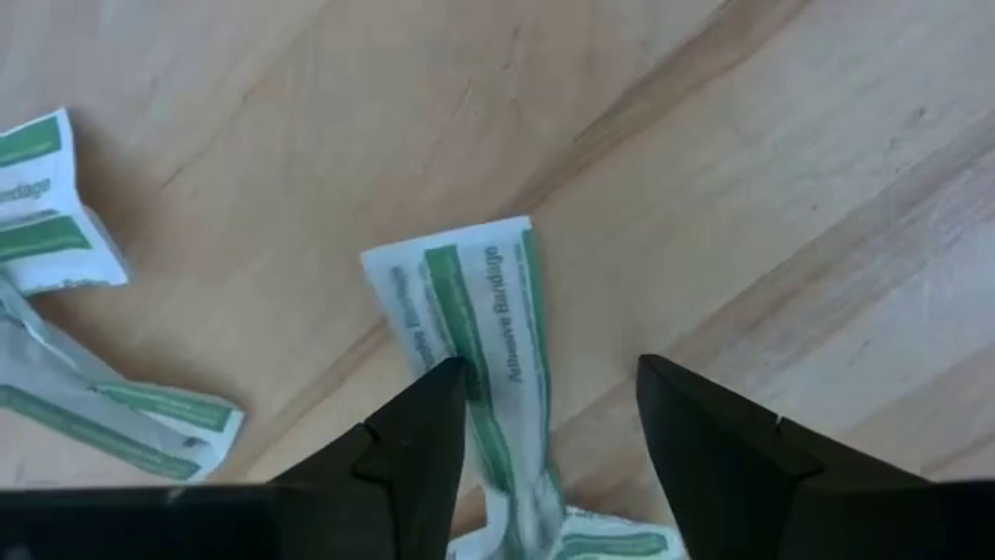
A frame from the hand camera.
- vertical error from the gripper axis to the green-and-white packet located at (454, 279), wrist view: 2.2 cm up.
- hand lateral shift for the white packet located at (59, 254): 9.7 cm to the left.
- TCP vertical move in camera frame for the white packet located at (59, 254): Up.
- the green-and-white packet located at (454, 279) lateral offset from jaws: 1.9 cm to the left.
